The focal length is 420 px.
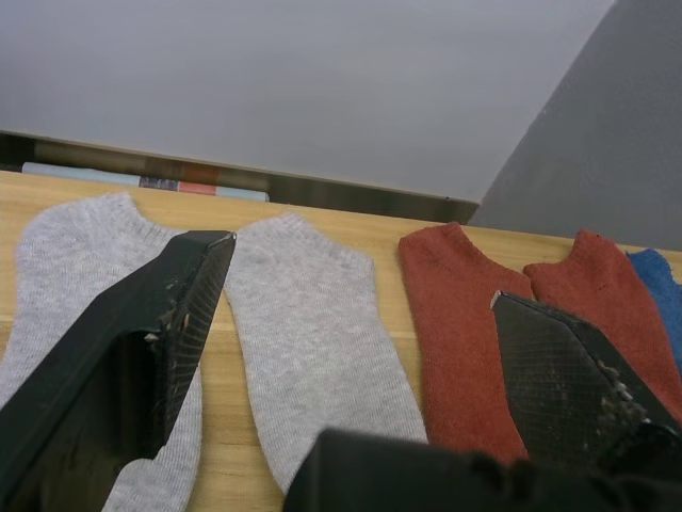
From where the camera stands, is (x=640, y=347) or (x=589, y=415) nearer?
(x=589, y=415)

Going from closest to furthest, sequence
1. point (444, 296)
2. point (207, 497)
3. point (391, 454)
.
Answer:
point (391, 454) < point (207, 497) < point (444, 296)

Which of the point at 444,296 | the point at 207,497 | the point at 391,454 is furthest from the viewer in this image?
the point at 444,296

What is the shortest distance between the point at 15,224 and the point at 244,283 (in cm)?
13.2

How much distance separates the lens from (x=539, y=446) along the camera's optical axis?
80 mm

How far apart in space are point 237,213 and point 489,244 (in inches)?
6.94

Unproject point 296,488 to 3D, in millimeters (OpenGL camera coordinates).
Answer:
(-6, -32, -57)

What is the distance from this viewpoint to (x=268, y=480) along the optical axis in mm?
175

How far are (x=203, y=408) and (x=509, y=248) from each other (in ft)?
0.737

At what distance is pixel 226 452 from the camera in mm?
182

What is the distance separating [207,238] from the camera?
0.084m

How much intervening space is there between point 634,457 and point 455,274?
0.643 feet

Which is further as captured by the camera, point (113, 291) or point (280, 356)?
point (280, 356)

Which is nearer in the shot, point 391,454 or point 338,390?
point 391,454

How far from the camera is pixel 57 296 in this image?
0.207 meters

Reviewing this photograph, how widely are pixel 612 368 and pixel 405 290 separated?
0.186m

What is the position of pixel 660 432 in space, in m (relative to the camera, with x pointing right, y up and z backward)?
(0.046, -0.025, -0.060)

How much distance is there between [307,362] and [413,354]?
0.057 meters

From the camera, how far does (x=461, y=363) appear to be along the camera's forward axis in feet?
0.704

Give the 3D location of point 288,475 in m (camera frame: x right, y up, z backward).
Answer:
(-0.021, -0.083, -0.159)

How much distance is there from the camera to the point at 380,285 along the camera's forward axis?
255 millimetres

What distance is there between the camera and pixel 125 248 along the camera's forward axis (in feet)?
0.755

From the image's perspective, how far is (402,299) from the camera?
24.9 cm
